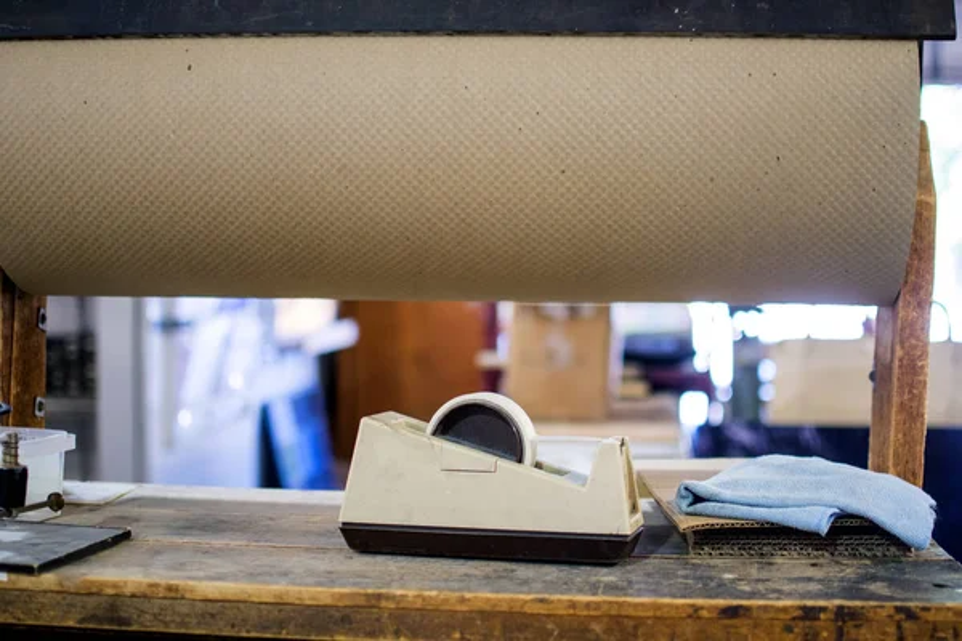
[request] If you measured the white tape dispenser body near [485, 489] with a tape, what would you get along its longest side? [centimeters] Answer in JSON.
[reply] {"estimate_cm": 24.1}
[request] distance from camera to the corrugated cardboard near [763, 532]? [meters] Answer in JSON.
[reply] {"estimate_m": 1.284}
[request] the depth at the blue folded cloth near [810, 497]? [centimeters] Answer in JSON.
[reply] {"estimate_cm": 127.6}
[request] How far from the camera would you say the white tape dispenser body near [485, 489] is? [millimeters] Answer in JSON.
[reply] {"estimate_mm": 1246}
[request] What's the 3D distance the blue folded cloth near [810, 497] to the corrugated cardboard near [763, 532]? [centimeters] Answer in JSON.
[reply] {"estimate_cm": 5.0}
